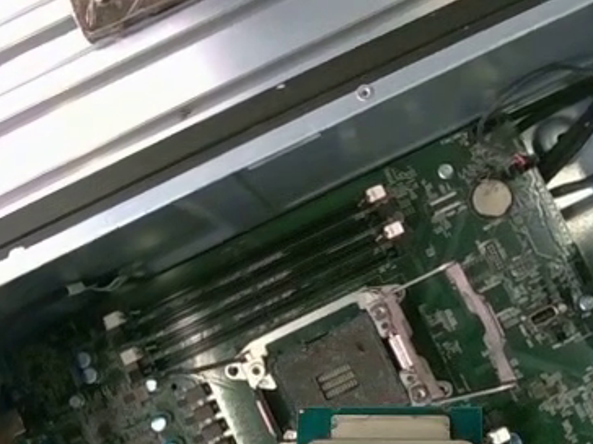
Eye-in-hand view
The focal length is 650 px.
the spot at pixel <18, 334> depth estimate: 13 inches.
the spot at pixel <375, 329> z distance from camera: 13 inches.
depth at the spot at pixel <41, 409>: 14 inches.
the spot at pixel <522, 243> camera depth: 13 inches.
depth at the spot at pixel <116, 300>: 14 inches.
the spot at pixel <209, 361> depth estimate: 13 inches.
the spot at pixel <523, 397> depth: 13 inches.
